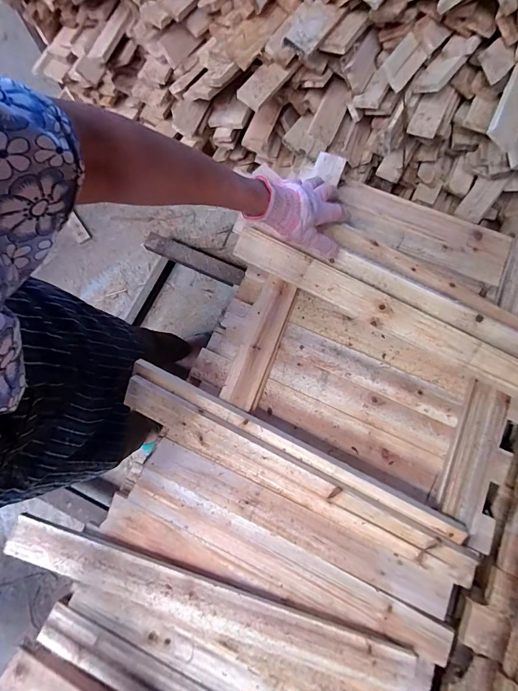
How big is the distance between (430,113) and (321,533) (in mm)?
772

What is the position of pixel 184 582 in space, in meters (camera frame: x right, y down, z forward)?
(-0.104, 0.332, 0.480)

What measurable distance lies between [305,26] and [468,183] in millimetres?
455

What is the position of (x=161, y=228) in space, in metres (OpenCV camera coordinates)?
(-0.397, -0.473, 1.388)

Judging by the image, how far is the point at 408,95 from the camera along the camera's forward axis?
0.663 meters

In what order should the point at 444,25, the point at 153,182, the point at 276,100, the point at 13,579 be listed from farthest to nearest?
the point at 13,579
the point at 276,100
the point at 444,25
the point at 153,182

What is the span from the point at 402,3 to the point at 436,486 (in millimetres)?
804

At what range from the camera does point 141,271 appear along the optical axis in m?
1.332

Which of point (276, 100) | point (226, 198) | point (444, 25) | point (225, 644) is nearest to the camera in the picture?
point (226, 198)

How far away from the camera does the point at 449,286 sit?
0.540 metres

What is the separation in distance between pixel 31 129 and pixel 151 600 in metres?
0.555

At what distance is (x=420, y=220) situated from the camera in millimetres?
632

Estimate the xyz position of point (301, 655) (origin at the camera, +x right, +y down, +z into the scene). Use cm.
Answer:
(5.7, 41.3, 45.6)

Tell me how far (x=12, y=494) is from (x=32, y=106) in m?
0.531

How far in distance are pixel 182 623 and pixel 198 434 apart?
9.88 inches

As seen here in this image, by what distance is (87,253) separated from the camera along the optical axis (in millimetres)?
1349

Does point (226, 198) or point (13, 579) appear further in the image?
point (13, 579)

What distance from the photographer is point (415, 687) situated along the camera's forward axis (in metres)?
0.459

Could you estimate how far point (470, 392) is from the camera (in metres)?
0.547

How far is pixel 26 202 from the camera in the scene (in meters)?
0.235

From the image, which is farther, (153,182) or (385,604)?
(385,604)

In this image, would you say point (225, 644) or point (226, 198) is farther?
point (225, 644)

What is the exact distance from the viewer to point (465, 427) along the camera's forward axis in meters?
0.518
